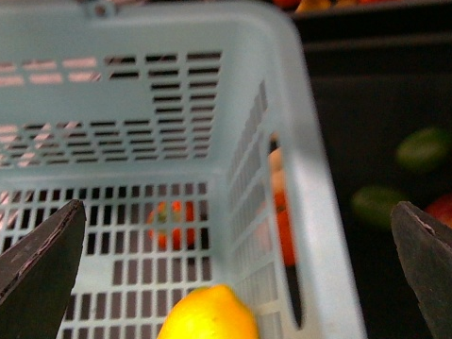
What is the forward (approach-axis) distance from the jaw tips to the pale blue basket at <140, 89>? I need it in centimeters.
19.6 centimeters.

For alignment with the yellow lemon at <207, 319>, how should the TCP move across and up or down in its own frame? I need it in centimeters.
Left: 0.6 centimeters, then down: 17.4 centimeters.

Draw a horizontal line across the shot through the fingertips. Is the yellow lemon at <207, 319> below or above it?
Below.

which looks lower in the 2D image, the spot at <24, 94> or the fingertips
The fingertips.

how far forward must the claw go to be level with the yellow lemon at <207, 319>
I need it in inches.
3.3 inches.

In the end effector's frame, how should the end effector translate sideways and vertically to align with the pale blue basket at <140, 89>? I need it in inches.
Left: 2.3 inches, then down: 2.0 inches.

